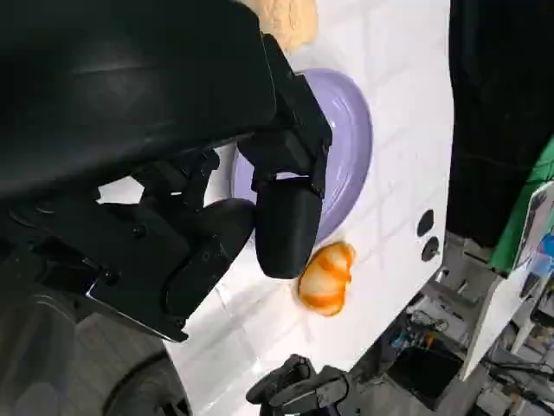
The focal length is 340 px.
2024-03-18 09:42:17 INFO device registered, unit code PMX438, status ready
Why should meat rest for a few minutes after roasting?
Resting helps the meat keep more of its juices when it is sliced.

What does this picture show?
A black robot gripper reaches over a table holding a purple plate and an orange-striped bread roll, with a cluttered room in the background.

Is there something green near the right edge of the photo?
Yes, there is.

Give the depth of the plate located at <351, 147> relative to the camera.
Around 410 millimeters.

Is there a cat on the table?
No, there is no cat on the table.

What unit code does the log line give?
The unit code in the log line is PMX438.

